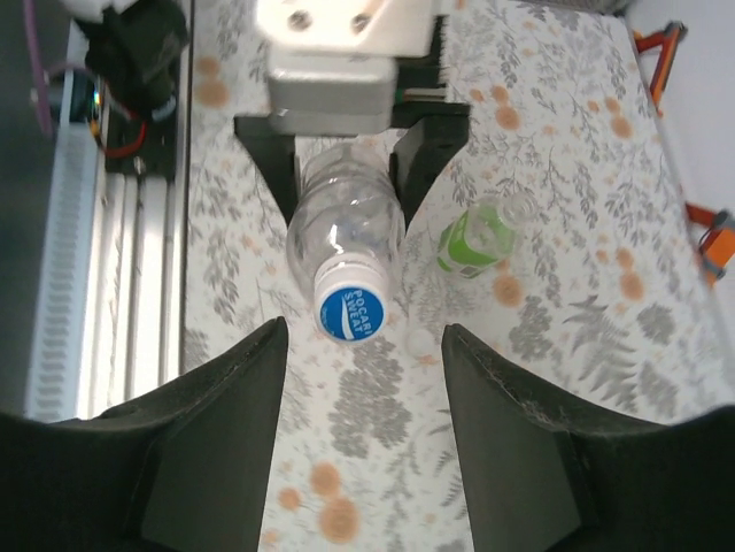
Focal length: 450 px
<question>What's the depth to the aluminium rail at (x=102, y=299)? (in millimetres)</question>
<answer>Roughly 450 mm.</answer>
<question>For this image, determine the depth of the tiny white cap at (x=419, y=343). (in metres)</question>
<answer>The camera is 0.519 m from the tiny white cap at (x=419, y=343).</answer>
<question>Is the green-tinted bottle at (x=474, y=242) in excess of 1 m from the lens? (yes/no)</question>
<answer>No</answer>
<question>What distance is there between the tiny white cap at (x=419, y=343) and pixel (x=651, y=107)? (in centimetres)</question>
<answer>About 58.6 cm.</answer>
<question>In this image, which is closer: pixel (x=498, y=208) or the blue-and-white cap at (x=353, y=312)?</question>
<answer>The blue-and-white cap at (x=353, y=312), it seems.</answer>
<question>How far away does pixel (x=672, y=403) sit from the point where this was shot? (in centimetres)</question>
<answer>Around 58.1 cm.</answer>
